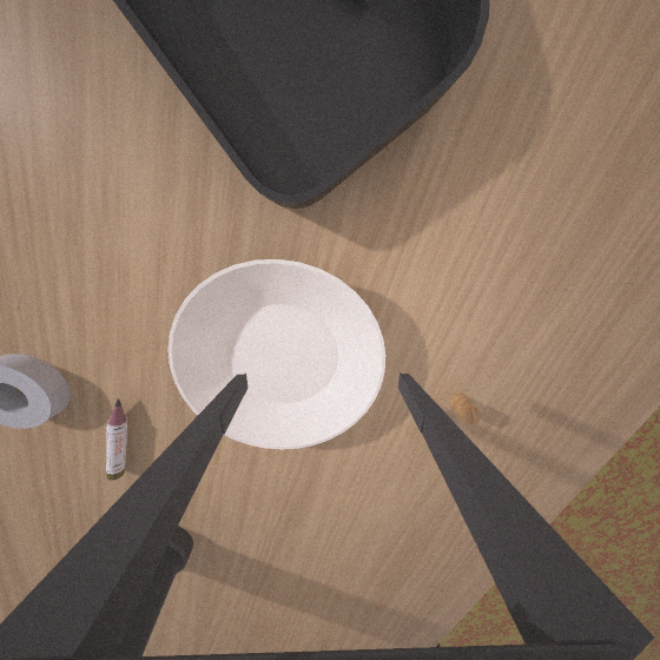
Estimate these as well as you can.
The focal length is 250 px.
[request] So which is further, point [1, 521] or the cylinder located at [464, 409]?
[reply] Point [1, 521]
[request] Work out how far the marker located at [116, 443] is from the camera's viewpoint.
[reply] 0.244 m
[request] How far is the plate located at [281, 350] from where the picture was taken?
[reply] 0.227 m
